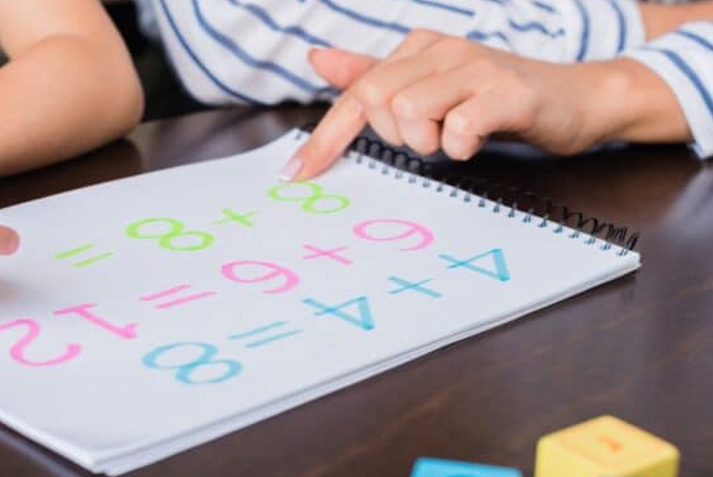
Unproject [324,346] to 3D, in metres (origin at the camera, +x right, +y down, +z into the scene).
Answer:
(-0.01, 0.05, 0.58)

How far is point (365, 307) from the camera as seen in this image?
62cm

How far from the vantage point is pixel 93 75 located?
0.90 m

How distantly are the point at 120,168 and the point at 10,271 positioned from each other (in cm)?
20

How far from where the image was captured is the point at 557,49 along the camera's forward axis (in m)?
1.05

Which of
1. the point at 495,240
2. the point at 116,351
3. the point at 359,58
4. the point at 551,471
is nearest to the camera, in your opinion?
the point at 551,471

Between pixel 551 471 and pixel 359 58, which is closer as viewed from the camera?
pixel 551 471

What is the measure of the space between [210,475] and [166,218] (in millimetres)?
266

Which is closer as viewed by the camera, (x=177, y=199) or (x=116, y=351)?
(x=116, y=351)

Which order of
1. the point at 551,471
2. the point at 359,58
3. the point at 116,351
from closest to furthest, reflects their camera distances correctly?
1. the point at 551,471
2. the point at 116,351
3. the point at 359,58

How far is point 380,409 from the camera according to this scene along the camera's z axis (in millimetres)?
539

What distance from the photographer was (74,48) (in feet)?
3.06

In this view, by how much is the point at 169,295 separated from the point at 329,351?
96 mm

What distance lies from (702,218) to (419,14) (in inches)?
13.3

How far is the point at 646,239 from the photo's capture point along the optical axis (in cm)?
75

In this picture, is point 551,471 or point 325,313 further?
point 325,313

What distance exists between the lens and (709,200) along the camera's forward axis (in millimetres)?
827

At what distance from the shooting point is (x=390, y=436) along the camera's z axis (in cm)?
52

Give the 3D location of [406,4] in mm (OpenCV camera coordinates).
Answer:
(39, -181, 1048)

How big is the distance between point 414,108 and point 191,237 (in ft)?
0.59

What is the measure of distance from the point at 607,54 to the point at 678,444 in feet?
1.95

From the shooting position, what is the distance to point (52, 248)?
681 millimetres

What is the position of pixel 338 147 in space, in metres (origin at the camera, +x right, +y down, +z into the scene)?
(-0.01, -0.06, 0.82)
